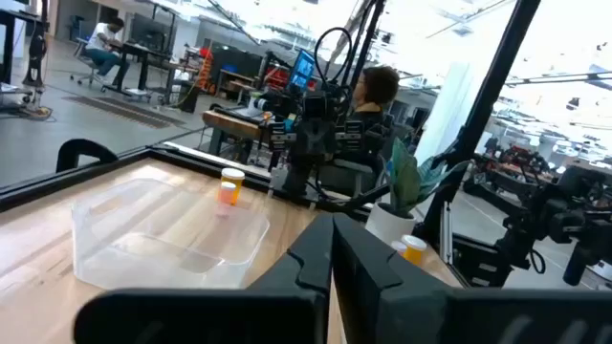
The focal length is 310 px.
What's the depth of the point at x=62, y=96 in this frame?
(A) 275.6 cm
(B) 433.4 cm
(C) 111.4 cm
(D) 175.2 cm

(B) 433.4 cm

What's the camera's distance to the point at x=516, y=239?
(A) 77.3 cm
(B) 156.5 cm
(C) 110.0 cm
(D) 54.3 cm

(A) 77.3 cm

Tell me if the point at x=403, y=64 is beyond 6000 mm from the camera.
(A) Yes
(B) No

(B) No

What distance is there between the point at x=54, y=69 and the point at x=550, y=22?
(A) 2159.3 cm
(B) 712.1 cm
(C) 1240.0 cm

(B) 712.1 cm

